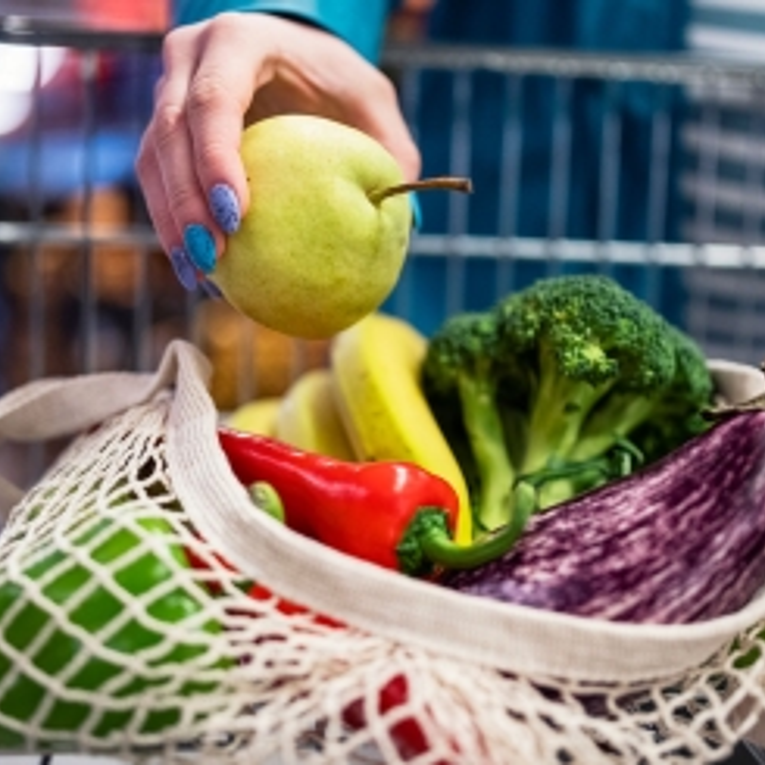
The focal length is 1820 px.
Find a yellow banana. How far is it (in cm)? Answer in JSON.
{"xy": [391, 404], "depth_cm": 78.9}
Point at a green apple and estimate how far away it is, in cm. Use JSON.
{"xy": [316, 226], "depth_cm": 69.9}
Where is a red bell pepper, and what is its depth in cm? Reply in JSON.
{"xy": [370, 507], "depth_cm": 65.8}
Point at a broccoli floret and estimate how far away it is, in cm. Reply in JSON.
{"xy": [563, 385], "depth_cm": 78.2}
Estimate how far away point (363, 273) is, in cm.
72.1
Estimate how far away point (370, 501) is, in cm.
65.8
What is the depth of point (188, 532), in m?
0.621
